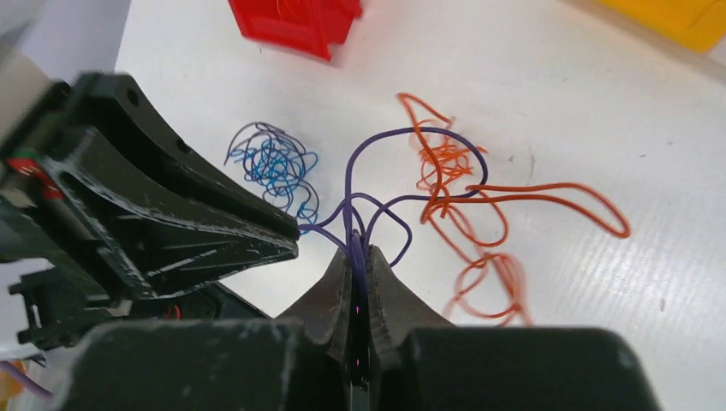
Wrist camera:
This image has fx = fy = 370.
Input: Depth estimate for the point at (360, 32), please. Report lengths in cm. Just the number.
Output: 36.3
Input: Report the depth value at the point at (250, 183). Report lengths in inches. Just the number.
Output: 16.6
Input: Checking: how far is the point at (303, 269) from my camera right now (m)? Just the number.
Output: 0.383
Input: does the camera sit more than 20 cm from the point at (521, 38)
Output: yep
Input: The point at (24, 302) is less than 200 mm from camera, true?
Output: nope
